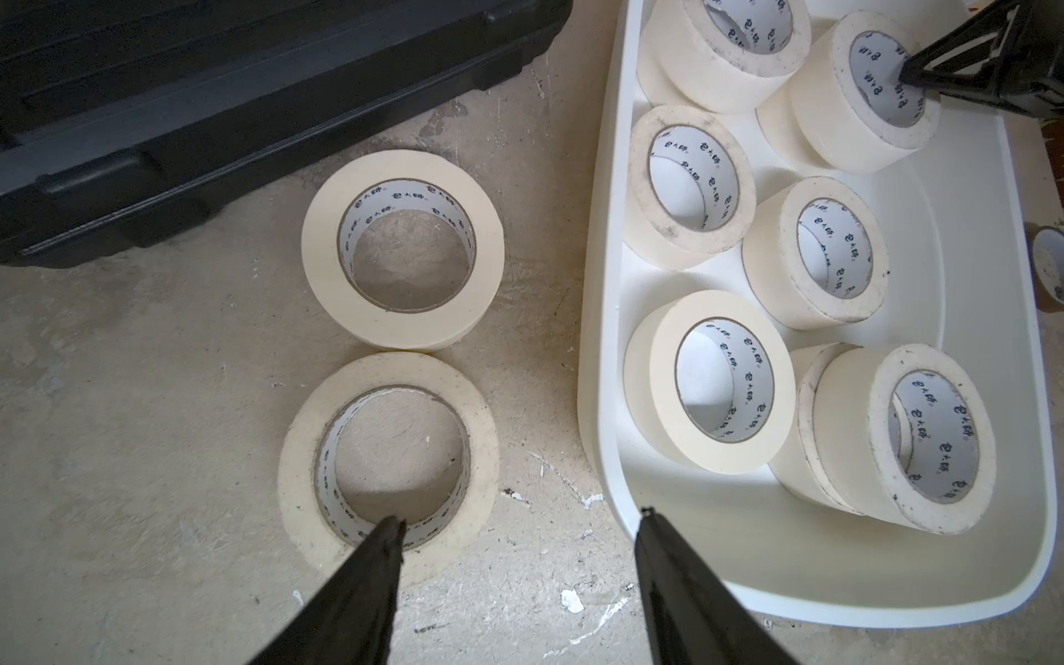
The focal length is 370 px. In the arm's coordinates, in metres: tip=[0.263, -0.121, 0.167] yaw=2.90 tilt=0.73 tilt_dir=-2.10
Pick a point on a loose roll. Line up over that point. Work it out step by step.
Loose roll: pixel (299, 467)
Spot straight below the gripper: (476, 472)
Offset right in the image ≈ -0.090 m
Offset up in the image ≈ 0.005 m
Image right, in the arm's axes = (cos(yaw), sin(yaw)) = (cos(2.90), sin(2.90)) = (-0.971, 0.239)
Image up, in the arm's axes = (-sin(yaw), cos(yaw)) = (-0.239, -0.971)
Move = offset right × image right + offset up × image up = -0.090 × (-0.971, 0.239) + 0.005 × (-0.239, -0.971) = (0.086, -0.026) m
Goal = tip + move = (0.263, -0.121) + (0.086, -0.026) = (0.349, -0.147) m
Distance to move = √(0.086² + (-0.026)²) = 0.090 m
Lined up already (within 0.02 m)? 0.090 ≥ 0.02, so no
